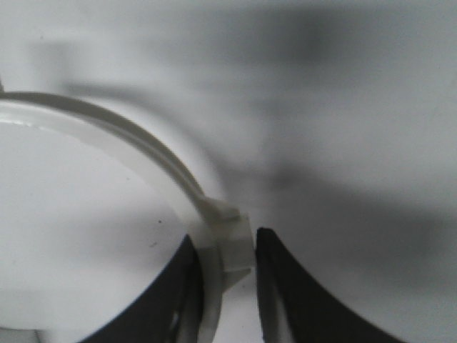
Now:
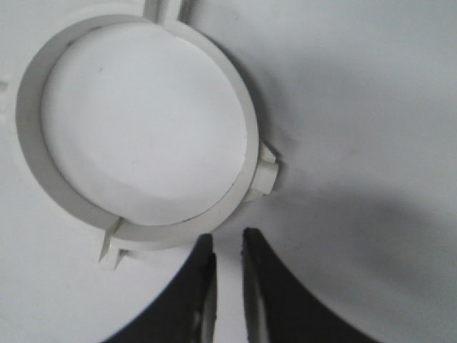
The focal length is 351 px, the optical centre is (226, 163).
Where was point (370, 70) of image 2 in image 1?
[233, 32]
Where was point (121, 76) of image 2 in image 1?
out of view
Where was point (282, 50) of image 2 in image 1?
[112, 55]
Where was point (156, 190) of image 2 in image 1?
[54, 283]
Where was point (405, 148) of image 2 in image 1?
[323, 110]
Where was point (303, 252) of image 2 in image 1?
hidden
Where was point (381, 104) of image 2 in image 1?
[267, 69]
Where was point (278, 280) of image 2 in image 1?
on the gripper
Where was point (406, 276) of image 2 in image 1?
[399, 260]
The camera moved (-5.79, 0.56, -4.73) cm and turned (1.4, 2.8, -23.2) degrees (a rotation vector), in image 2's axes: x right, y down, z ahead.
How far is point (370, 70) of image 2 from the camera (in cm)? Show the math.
In image 1: (233, 32)
Lens distortion: small
With the camera's turn undone = (233, 32) rotated by (-1.4, -2.8, 23.2) degrees = (265, 52)
Shift in x = 265 - 370 = -105 px
Pixels from centre = 265 - 226 = 39 px
Depth = (focal length * move right - pixels from centre * move ahead) / shift = (351 * (-5.79) - 39 * (-4.73)) / (-105) = (-2032.29 - (-184.47)) / (-105) = -1847.82 / (-105) = 17.6 cm
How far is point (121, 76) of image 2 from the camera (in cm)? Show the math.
In image 1: out of view, so can't triangulate
Depth by eye ~ 18.2 cm
